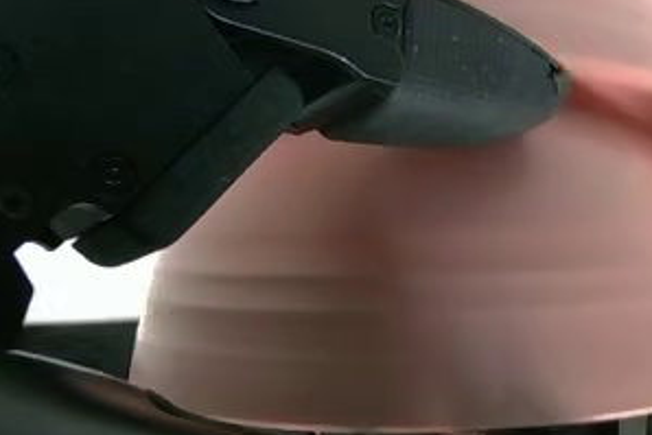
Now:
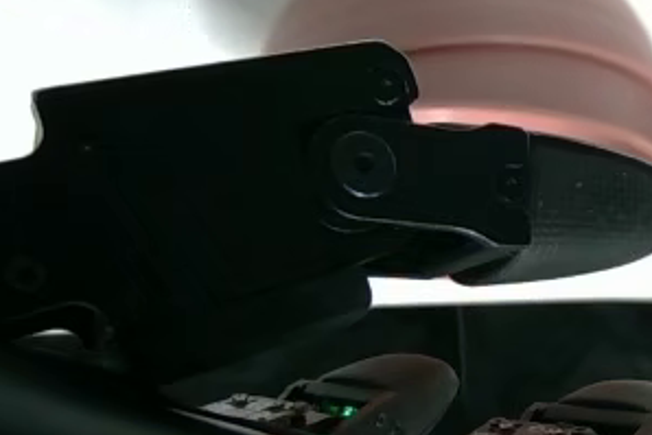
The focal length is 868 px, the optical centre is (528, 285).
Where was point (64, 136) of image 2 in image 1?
on the gripper
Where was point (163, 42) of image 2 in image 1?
hidden
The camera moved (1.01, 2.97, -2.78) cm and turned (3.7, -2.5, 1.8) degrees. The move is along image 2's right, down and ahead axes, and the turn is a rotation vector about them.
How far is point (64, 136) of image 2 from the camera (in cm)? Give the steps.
Match in image 1: it moves with the camera, so can't triangulate
Depth ≈ 7.1 cm
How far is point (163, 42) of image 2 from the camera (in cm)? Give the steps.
Match in image 1: hidden, so can't triangulate
Depth ≈ 26.7 cm
